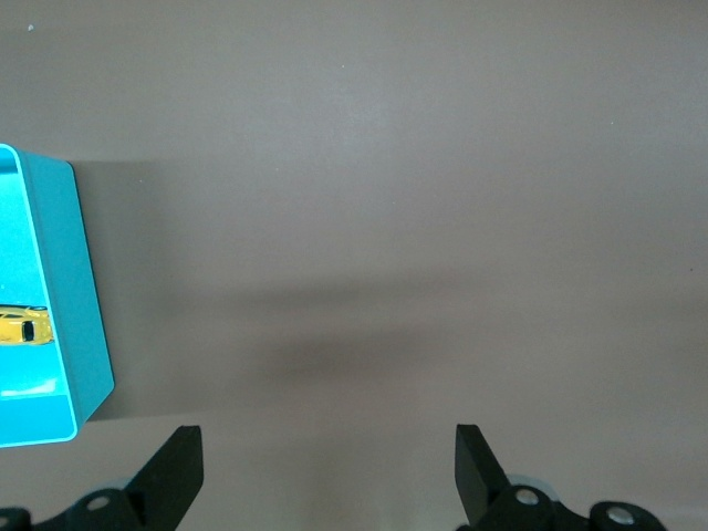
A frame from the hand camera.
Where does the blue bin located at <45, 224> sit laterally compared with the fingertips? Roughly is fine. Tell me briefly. Close to 319 mm to the left.
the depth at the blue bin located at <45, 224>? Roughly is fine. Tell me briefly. I'd estimate 449 mm.
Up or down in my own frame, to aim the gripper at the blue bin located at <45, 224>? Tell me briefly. It's up in the gripper's frame.
